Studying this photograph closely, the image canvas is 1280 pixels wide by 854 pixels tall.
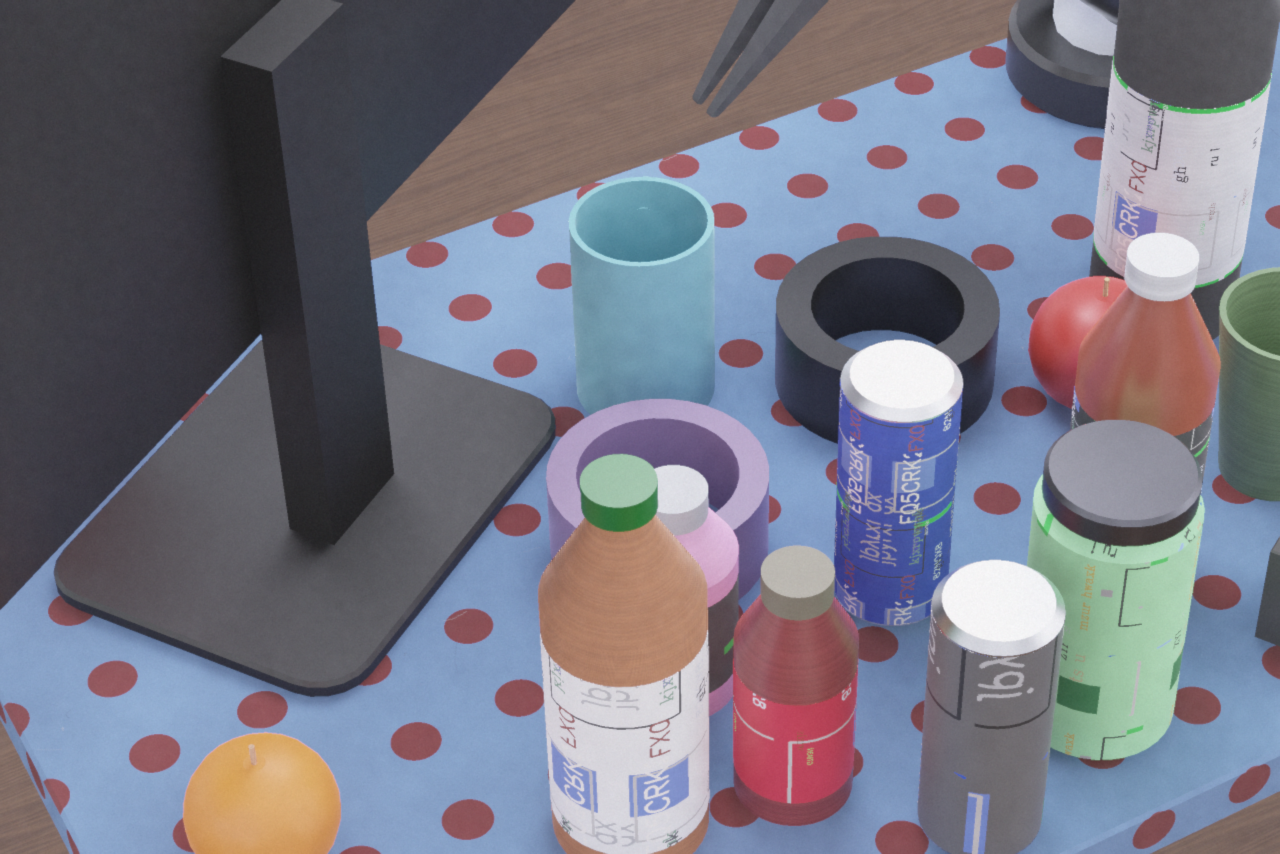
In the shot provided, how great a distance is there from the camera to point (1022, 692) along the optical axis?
3.638 feet

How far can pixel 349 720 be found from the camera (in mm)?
1249

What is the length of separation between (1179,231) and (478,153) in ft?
5.065

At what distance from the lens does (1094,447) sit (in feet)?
3.797

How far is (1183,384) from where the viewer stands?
47.05 inches

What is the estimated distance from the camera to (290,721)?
1.250 meters

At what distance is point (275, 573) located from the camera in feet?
4.283

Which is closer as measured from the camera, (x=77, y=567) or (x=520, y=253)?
(x=77, y=567)

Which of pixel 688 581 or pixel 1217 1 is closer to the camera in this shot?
pixel 688 581

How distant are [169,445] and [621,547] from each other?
374 millimetres

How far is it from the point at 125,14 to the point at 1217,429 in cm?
59.3

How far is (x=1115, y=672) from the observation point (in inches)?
46.37

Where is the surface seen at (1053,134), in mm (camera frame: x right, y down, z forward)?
(232, -164, 1566)

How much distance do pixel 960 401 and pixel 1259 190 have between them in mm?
388

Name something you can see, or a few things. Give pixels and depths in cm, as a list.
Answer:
- bottle (625,673): 109.5 cm

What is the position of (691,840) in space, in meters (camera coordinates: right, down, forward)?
(0.022, 0.175, 1.182)

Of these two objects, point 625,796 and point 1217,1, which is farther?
point 1217,1

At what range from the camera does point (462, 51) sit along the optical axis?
1.346 m
